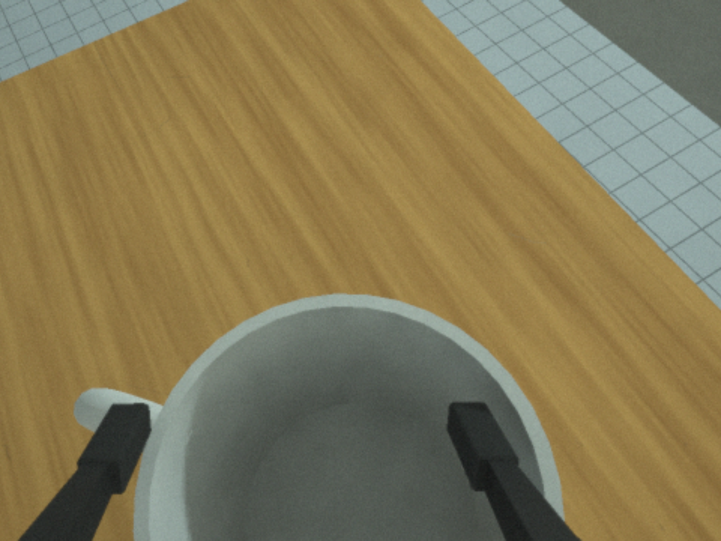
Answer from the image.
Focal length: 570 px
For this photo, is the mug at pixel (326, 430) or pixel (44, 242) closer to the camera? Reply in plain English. In the comparison between the mug at pixel (326, 430) and pixel (44, 242), the closer to the camera is the mug at pixel (326, 430).
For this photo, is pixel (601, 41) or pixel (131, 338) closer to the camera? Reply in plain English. In the comparison between pixel (601, 41) and pixel (131, 338), the closer to the camera is pixel (131, 338).
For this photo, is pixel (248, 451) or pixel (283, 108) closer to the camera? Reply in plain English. In the comparison between pixel (248, 451) and pixel (283, 108), the closer to the camera is pixel (248, 451).
